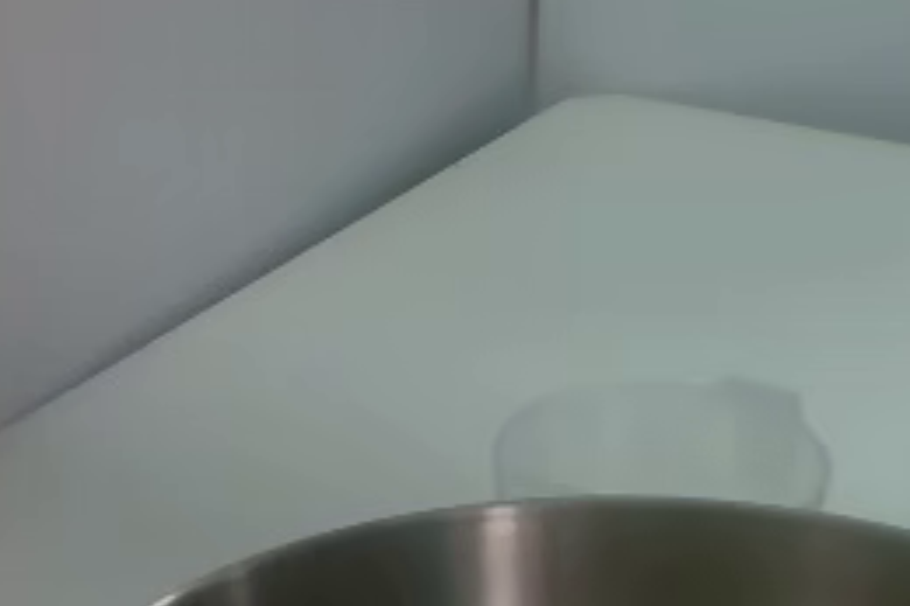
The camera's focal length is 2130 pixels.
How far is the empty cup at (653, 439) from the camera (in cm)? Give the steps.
Real span ~ 9.5 cm
Endpoints: (498, 436), (820, 444)
Span in pixels = sqrt((820 - 498)**2 + (444 - 436)**2) = 322 px
Distance = focal length * real span / span in pixels = 2130 * 9.5 / 322 = 62.8 cm
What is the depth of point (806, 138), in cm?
85.5
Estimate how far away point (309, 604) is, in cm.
37.5
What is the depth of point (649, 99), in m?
0.893
